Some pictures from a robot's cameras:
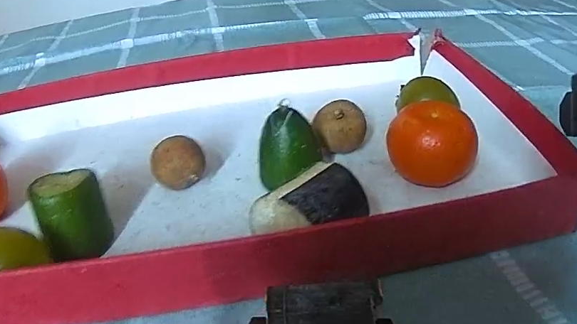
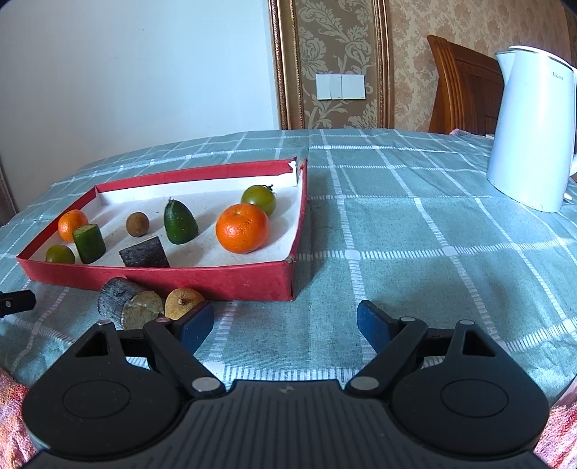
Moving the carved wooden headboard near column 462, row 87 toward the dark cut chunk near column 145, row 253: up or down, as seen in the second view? Down.
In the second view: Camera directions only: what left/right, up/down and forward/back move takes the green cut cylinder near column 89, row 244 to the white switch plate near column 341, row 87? Right 15.0 inches, up 20.0 inches and forward 21.6 inches.
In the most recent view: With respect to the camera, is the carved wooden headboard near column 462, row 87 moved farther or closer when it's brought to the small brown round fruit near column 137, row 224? Closer.
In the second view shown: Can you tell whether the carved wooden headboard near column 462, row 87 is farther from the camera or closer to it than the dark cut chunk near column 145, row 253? Farther.
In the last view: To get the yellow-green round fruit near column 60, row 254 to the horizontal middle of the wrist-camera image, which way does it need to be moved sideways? Right.
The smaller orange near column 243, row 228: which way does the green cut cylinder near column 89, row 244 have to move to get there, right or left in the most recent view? Right.
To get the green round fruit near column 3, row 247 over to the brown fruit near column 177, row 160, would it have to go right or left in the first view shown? Right.
